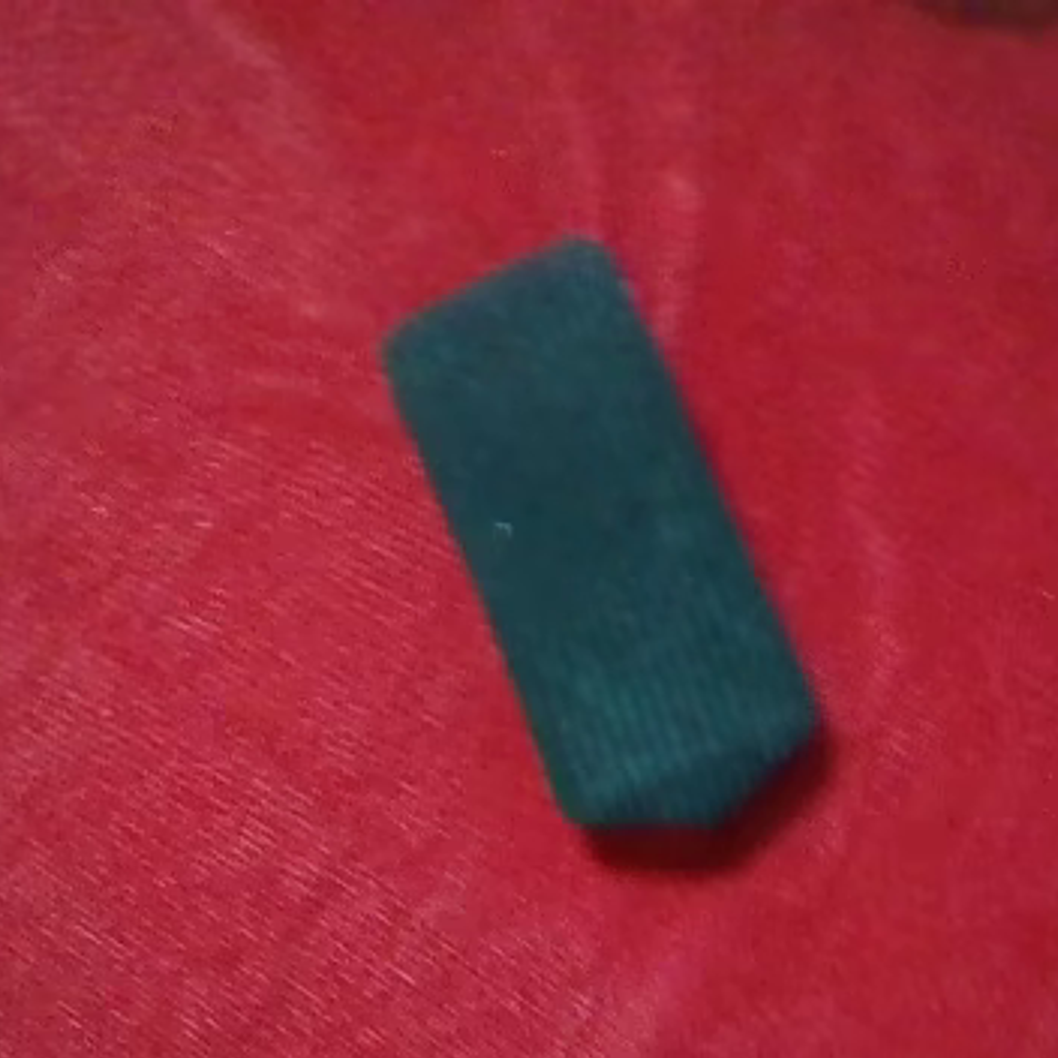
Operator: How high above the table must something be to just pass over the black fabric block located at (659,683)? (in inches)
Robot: It reaches 1.2 inches.
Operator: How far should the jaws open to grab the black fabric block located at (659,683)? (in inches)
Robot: 2.0 inches or so.
